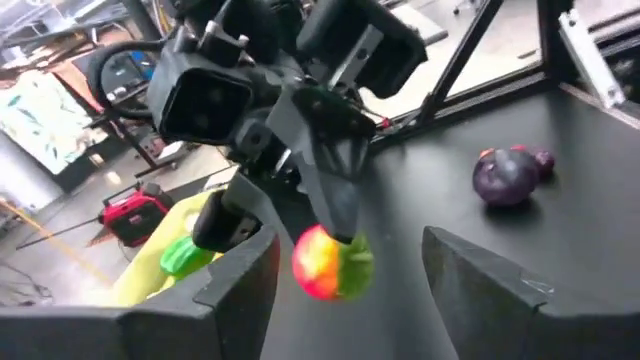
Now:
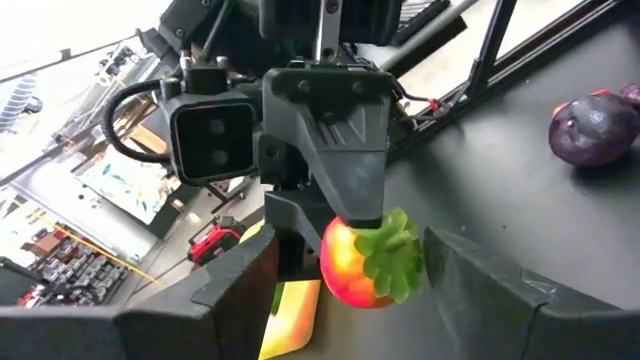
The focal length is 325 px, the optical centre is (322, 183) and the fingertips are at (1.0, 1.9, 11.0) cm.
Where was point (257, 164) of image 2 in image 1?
[238, 144]
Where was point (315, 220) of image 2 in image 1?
[281, 215]
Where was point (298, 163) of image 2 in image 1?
[272, 155]
